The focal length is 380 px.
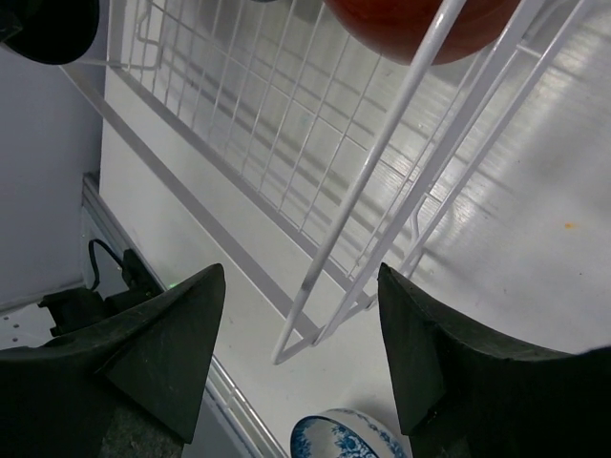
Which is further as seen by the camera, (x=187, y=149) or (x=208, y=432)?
(x=208, y=432)

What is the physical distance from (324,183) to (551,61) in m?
0.179

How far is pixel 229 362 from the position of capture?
1.617 feet

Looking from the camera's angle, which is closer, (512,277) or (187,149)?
(512,277)

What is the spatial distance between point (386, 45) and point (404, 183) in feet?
0.348

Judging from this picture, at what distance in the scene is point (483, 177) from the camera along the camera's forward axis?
234 millimetres

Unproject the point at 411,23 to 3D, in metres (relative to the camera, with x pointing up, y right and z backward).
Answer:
(0.088, 0.043, -0.161)

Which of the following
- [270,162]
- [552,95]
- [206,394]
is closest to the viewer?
[552,95]

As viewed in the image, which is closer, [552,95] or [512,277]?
[552,95]

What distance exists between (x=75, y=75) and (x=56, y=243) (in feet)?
1.738

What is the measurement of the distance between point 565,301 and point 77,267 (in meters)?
0.923

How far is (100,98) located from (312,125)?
20.7 cm

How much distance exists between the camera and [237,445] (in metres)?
0.515

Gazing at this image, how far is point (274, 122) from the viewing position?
34.6 cm

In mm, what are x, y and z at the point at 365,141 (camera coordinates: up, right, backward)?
(65, 40, -286)

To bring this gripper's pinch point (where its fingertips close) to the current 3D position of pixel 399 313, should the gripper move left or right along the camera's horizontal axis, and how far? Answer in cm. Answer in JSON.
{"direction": "right", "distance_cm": 3.0}

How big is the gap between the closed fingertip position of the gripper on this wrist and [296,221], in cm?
20.7

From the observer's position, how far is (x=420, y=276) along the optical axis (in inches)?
10.94

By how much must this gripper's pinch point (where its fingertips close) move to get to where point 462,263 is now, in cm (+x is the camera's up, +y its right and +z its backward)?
(-0.7, 10.7, -10.5)

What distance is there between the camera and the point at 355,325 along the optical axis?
1.086 ft

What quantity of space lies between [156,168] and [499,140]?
9.71 inches

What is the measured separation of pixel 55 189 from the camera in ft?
2.254

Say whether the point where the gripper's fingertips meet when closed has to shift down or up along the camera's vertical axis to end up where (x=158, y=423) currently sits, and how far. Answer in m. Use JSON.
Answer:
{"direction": "down", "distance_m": 0.027}

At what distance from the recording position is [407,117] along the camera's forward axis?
259 millimetres

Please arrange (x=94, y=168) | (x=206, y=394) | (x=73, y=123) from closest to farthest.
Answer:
1. (x=206, y=394)
2. (x=73, y=123)
3. (x=94, y=168)

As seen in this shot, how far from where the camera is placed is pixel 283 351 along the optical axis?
0.192m

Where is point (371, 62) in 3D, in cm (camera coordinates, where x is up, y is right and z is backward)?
(11.8, 4.2, -26.8)
